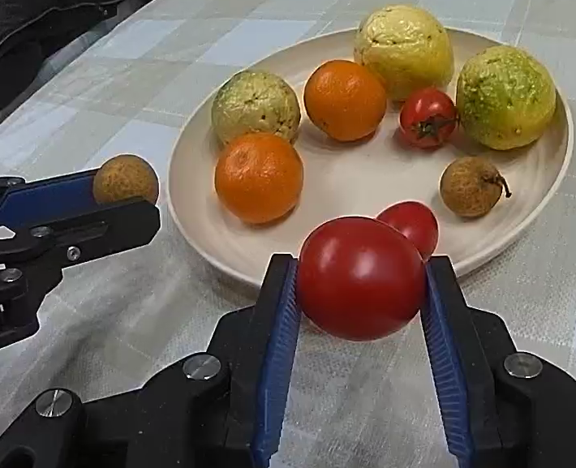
range to the dark jacket at [27, 12]: 661 mm
front-most of the red tomato at [359, 276], the spot at pixel [178, 143]: the red tomato at [359, 276]
the spot at pixel [314, 127] distance from lens: 271 mm
Euclidean distance the red tomato at [359, 276] to the dark jacket at [27, 12]: 787 mm
distance the spot at pixel [178, 143] to the spot at pixel [84, 371]: 124 mm
depth of the spot at pixel [490, 291]: 180 mm
